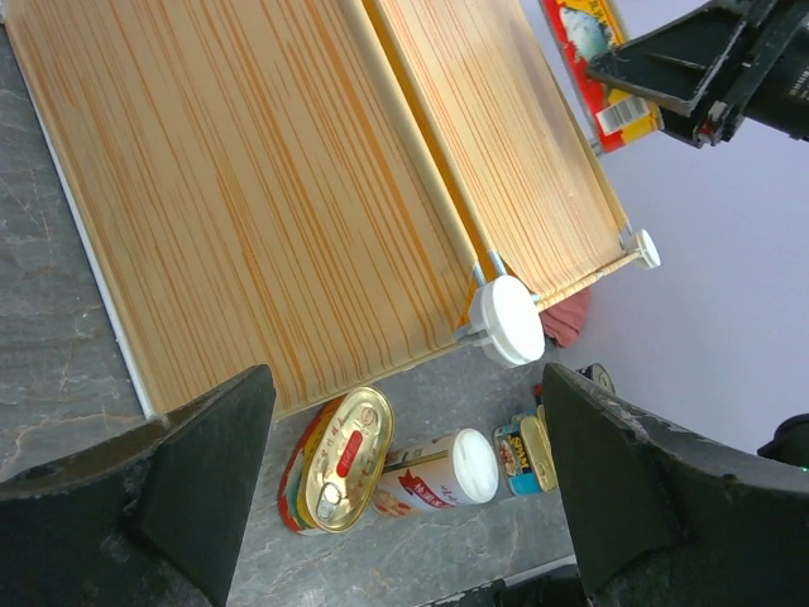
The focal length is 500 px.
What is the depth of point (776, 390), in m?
0.785
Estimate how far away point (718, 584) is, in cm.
6.6
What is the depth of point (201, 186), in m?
0.296
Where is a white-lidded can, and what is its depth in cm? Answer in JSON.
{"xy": [443, 473], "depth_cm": 43.7}
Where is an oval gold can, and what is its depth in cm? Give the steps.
Position in the image: (344, 471)
Edge pixels: (319, 526), (380, 392)
Size in the image = sqrt((380 - 319)^2 + (526 - 392)^2) = 147 px
Actual size: about 14.2 cm
Distance = focal length * actual size / size in the image = 500 * 14.2 / 147 = 48.3 cm
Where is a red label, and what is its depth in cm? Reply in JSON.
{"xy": [355, 441], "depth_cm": 46.6}
